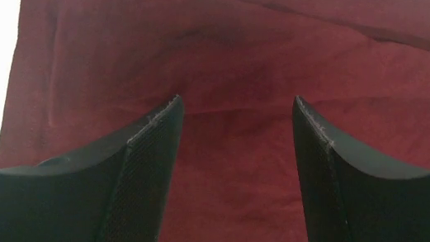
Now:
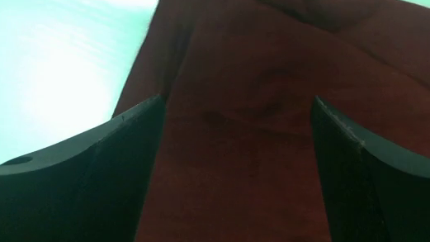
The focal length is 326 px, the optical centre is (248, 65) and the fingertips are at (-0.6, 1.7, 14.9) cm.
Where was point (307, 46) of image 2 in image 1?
[206, 17]
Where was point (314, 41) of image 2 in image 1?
[213, 10]
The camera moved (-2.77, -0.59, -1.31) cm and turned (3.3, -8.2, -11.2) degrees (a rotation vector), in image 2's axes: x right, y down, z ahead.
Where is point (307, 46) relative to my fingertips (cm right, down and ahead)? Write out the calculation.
In image 1: (206, 17)
Lens distortion: small
Without the rotation = (206, 17) rotated by (-3.3, 8.2, 11.2) degrees = (261, 34)
Shift in x = 261 - 307 = -46 px
Pixels from centre = 261 - 248 = 13 px
Depth = (focal length · move right - pixels from centre · move ahead) / shift = (326 · (-2.77) - 13 · (-1.31)) / (-46) = (-903.02 - (-17.03)) / (-46) = -885.99 / (-46) = 19.3 cm
Right of the camera = (x - centre x) · depth / focal length = (307 - 248) · 19.3 / 326 = 3.5 cm
Down from the camera = (y - centre y) · depth / focal length = (46 - 65) · 19.3 / 326 = -1.1 cm
From the fingertips = (right, down, depth) - fingertips = (3.5, -1.1, 19.3) - (-0.6, 1.7, 14.9) = (4.1, -2.8, 4.4) cm
Is that point where the fingertips would close? no
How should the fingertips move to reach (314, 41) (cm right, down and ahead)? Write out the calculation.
In image 1: (213, 10)
Lens distortion: small
Without the rotation = (213, 10) rotated by (-3.3, 8.2, 11.2) degrees = (269, 28)
Shift in x = 269 - 314 = -45 px
Pixels from centre = 269 - 248 = 21 px
Depth = (focal length · move right - pixels from centre · move ahead) / shift = (326 · (-2.77) - 21 · (-1.31)) / (-45) = (-903.02 - (-27.51)) / (-45) = -875.51 / (-45) = 19.5 cm
Right of the camera = (x - centre x) · depth / focal length = (314 - 248) · 19.5 / 326 = 3.9 cm
Down from the camera = (y - centre y) · depth / focal length = (41 - 65) · 19.5 / 326 = -1.4 cm
From the fingertips = (right, down, depth) - fingertips = (3.9, -1.4, 19.5) - (-0.6, 1.7, 14.9) = (4.5, -3.1, 4.6) cm
Is that point where the fingertips would close? no
